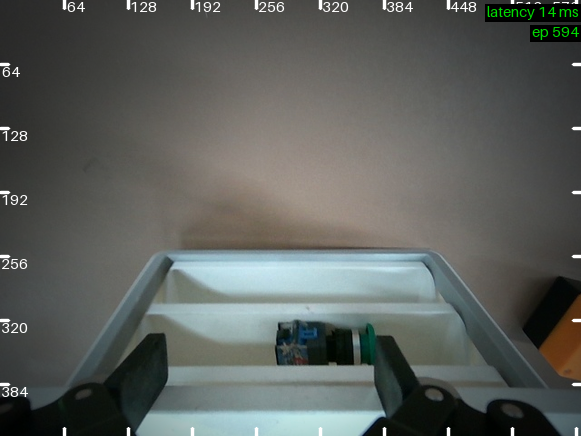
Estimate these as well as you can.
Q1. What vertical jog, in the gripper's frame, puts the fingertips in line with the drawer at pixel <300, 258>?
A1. 1.0cm up

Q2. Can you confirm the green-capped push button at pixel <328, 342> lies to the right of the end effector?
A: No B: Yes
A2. B

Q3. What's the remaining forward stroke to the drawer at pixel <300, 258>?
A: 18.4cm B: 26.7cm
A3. A

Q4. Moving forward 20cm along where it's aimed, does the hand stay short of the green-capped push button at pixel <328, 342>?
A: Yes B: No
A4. B

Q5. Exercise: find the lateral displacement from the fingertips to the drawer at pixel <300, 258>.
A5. 1.7cm to the right

